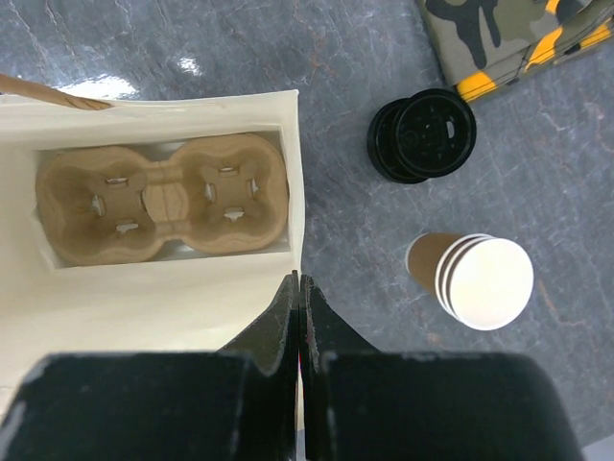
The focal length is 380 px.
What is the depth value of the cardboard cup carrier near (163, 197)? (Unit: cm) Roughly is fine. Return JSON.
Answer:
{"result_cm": 32}
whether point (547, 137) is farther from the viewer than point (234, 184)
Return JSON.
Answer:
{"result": true}
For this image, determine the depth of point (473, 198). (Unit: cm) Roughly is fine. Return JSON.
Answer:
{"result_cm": 46}
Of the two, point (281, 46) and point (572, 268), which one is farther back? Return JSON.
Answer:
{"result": "point (572, 268)"}
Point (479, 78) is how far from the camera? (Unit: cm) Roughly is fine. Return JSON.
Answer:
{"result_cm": 41}
